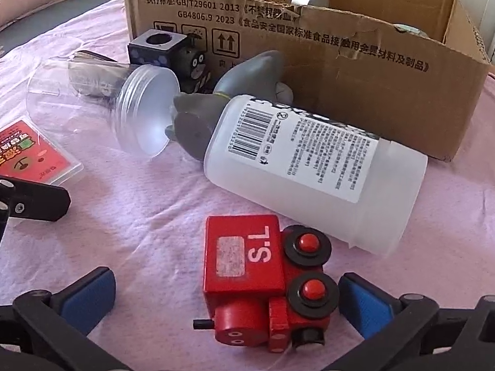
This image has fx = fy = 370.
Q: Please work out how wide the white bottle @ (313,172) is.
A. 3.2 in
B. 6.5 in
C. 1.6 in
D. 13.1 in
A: C
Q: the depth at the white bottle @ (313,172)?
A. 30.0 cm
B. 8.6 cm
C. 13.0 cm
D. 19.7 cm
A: C
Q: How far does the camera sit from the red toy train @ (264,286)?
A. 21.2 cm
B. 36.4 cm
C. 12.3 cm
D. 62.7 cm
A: C
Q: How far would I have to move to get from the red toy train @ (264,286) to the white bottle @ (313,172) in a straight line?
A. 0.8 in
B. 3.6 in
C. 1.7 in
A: C
